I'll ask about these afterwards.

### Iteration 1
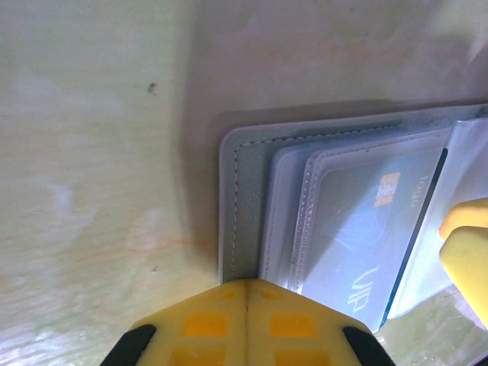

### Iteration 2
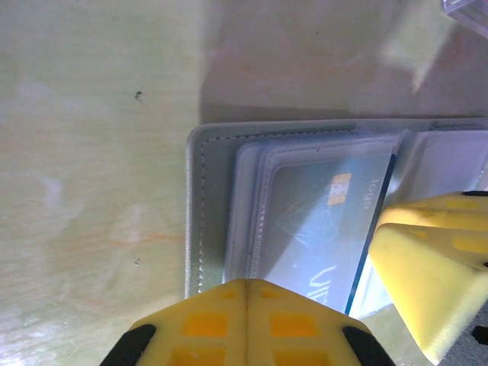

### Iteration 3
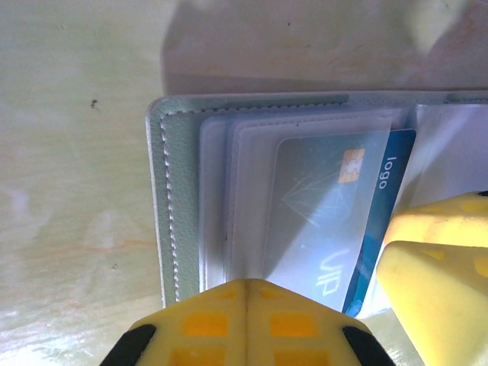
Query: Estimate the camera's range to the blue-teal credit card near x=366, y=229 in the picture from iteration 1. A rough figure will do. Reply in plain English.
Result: 10 cm from the camera.

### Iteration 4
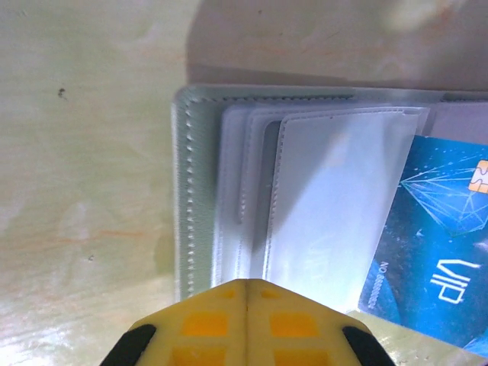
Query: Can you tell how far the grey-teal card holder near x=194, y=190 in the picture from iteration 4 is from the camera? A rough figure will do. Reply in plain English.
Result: Depth: 9 cm.
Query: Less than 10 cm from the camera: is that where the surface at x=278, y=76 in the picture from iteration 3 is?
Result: yes
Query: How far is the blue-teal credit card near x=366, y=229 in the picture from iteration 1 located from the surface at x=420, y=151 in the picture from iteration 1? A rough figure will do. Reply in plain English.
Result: approx 3 cm
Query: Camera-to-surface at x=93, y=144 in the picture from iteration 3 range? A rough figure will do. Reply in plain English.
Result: 7 cm, roughly.
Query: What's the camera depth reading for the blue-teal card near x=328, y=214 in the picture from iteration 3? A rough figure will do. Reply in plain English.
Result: 10 cm from the camera.
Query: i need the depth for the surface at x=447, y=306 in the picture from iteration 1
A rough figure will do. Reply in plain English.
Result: Depth: 20 cm.
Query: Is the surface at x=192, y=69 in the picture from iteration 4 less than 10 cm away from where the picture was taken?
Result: yes
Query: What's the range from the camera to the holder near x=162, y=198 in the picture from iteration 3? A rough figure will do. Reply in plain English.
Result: Roughly 8 cm.
